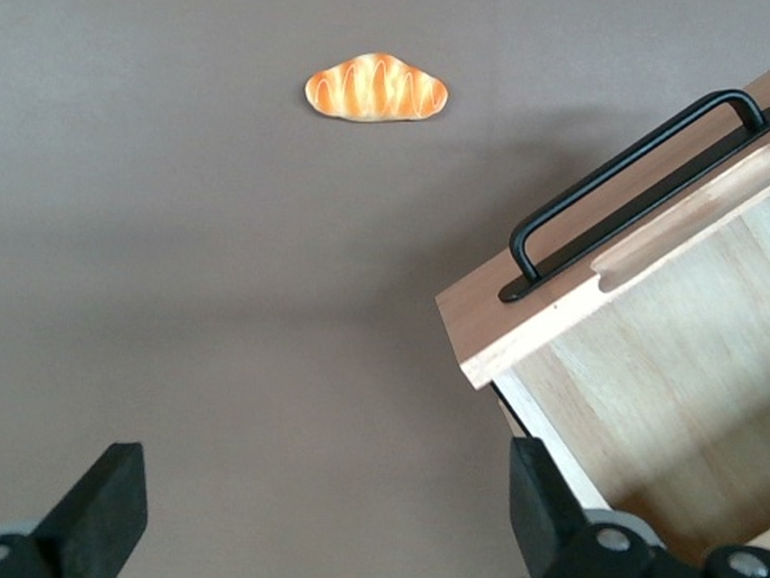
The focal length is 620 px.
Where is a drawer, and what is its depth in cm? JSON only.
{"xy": [690, 356], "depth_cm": 43.1}
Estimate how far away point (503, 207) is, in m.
0.632
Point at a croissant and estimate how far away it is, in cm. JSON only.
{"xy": [370, 88], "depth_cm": 59.5}
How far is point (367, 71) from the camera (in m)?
0.594
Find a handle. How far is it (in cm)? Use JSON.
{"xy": [757, 120], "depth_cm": 36.0}
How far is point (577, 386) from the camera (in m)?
0.435
